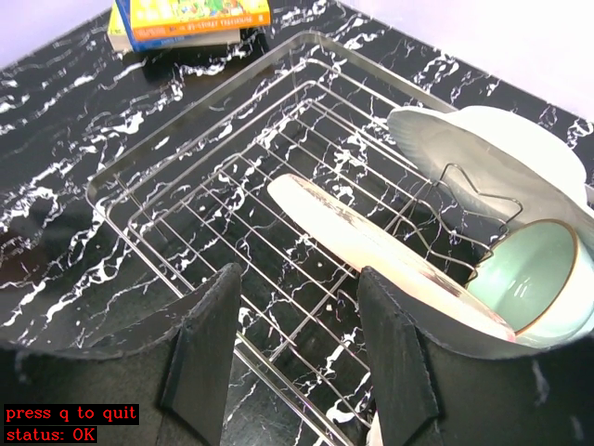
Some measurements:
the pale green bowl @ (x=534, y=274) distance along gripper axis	9 cm
